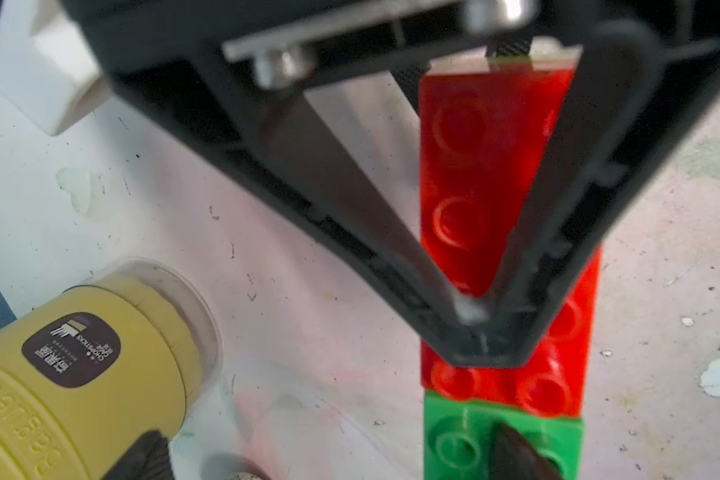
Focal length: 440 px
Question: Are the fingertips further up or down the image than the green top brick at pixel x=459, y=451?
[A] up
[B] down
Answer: [A]

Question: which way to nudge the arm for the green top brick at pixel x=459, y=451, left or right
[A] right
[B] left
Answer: [A]

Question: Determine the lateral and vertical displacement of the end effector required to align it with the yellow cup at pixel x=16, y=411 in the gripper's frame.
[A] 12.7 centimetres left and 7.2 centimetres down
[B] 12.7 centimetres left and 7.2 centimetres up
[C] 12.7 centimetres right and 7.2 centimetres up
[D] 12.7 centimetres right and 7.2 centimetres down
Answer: [A]

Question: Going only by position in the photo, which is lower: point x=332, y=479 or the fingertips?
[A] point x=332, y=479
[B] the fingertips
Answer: [A]

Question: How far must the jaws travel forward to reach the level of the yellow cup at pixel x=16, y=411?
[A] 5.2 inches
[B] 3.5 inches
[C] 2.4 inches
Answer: [C]

